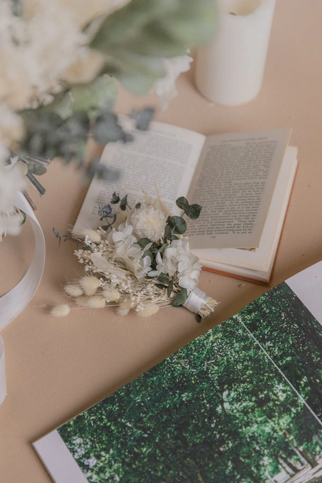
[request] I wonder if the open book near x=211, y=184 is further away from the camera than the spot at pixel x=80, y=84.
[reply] yes
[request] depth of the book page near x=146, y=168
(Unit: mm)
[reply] 752 mm
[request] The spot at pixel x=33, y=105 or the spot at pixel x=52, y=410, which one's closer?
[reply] the spot at pixel x=33, y=105
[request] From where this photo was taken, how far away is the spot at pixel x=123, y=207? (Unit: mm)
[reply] 706 mm
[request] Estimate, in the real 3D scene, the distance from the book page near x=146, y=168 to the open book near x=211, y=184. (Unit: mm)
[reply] 78 mm
